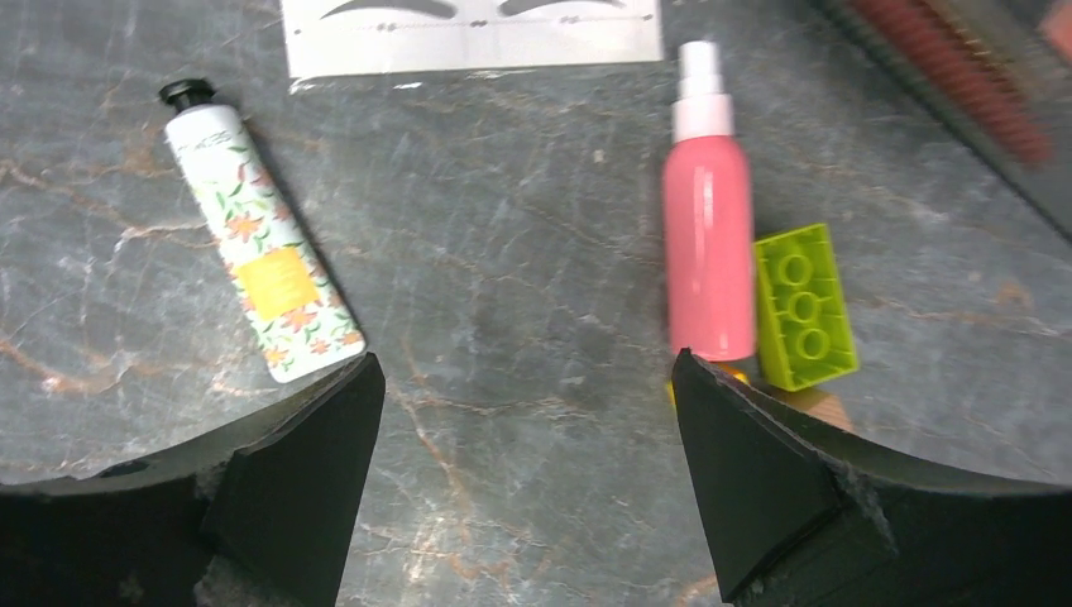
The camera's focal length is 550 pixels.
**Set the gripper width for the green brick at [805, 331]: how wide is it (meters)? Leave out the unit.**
0.04

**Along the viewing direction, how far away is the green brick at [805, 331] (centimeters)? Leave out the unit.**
22

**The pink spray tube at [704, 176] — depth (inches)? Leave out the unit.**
8

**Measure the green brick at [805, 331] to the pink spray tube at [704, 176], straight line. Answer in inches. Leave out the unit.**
3

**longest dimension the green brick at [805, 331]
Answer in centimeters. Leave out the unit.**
6

